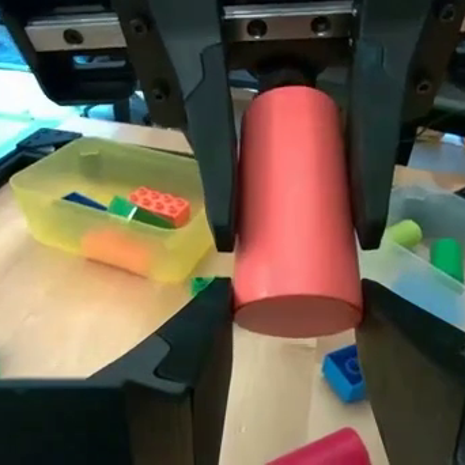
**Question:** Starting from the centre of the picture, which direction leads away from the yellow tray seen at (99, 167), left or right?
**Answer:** Right.

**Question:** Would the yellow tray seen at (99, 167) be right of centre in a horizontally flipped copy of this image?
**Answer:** Yes.

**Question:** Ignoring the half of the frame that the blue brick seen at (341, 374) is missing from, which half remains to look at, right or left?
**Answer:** Right.

